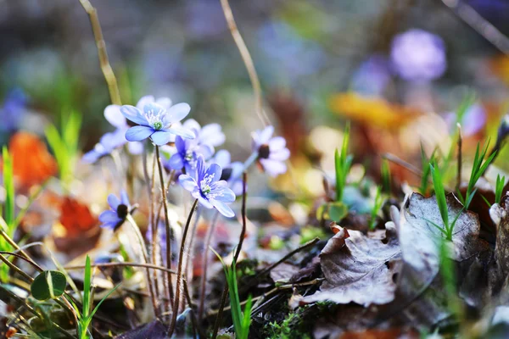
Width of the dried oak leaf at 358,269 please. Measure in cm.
4 centimetres
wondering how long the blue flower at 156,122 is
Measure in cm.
3 centimetres
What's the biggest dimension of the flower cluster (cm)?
7 centimetres
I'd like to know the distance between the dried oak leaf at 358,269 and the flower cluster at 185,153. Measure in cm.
8 centimetres
